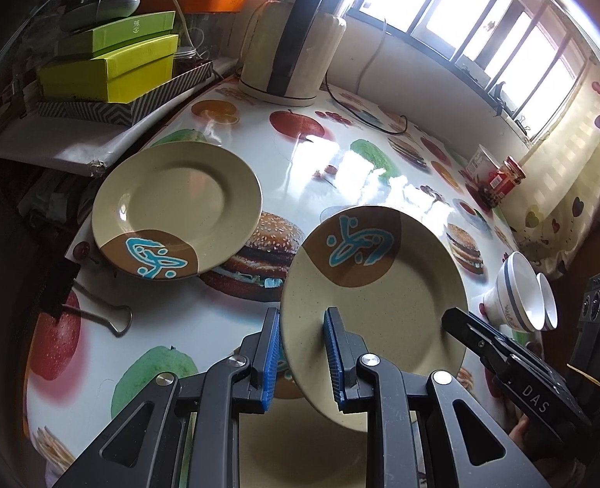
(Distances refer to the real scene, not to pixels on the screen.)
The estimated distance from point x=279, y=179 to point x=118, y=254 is 16.7 cm.
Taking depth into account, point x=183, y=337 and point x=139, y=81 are 35.1 cm apart.
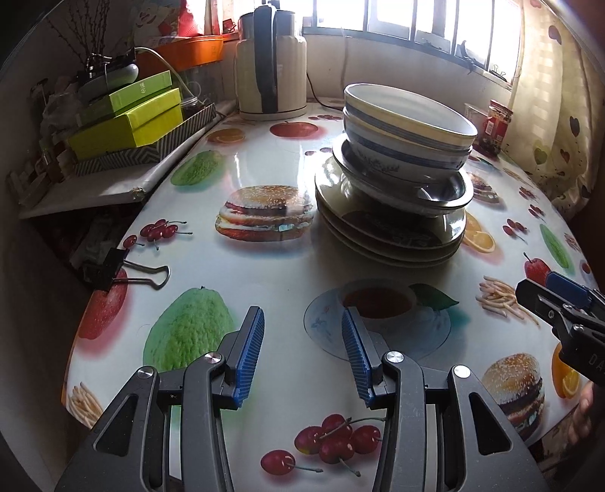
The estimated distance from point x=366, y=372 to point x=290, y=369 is 7.2 cm.
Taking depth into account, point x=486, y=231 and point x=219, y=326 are 29.0 cm apart.
